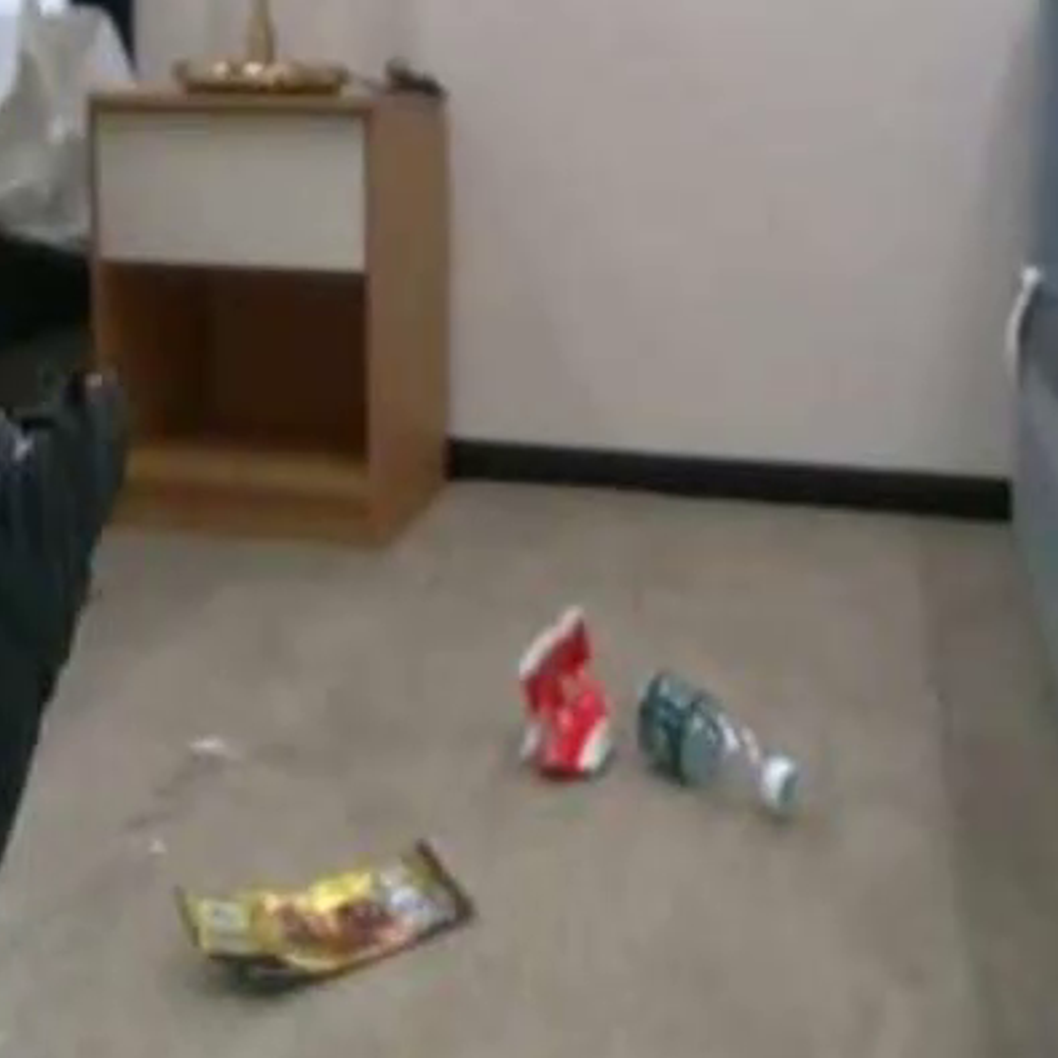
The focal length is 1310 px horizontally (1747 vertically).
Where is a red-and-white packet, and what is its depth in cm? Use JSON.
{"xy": [569, 700], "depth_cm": 122.6}
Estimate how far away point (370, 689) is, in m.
1.330
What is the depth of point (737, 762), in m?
1.139
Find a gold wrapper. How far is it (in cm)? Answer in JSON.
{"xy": [322, 917], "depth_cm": 95.1}
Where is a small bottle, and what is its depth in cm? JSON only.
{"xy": [719, 740], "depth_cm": 114.6}
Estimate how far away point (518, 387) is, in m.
1.977
